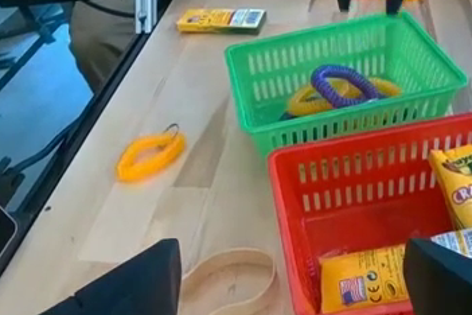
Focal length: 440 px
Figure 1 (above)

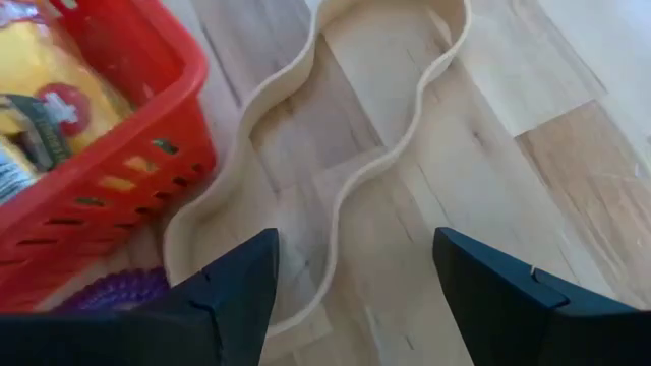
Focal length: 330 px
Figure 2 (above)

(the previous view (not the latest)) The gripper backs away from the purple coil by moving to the left.
